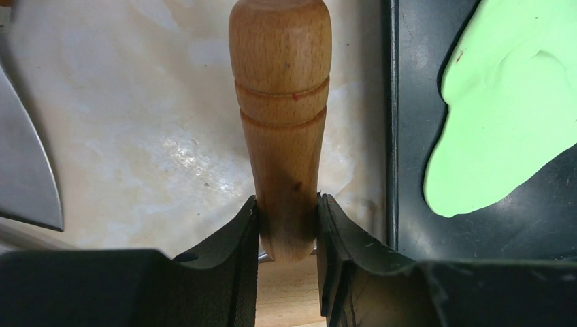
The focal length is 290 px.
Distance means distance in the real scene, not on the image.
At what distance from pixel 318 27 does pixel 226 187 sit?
0.384ft

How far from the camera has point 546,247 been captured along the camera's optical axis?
9.64 inches

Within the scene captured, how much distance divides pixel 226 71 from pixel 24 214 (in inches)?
5.37

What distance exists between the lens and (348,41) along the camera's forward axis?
0.148 m

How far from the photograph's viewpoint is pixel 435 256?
22.7cm

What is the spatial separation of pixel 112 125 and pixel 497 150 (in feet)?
0.743

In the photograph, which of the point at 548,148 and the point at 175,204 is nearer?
the point at 175,204

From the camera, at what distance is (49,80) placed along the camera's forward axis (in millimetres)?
134

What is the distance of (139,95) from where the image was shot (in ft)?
0.470

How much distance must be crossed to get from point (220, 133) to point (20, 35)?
93 millimetres

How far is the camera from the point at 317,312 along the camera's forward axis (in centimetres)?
18.3

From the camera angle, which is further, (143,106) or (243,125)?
(143,106)

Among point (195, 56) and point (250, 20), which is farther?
point (195, 56)

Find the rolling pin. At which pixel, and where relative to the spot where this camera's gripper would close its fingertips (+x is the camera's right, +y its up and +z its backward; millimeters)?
(280,102), offset (-4, 37, 63)

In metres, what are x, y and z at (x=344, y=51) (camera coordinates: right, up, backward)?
(0.026, 0.057, -0.150)

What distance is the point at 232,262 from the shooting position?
0.071m

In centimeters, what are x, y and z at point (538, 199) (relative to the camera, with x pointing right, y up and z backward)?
(18.4, -2.7, -21.8)

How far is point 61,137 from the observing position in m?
0.146
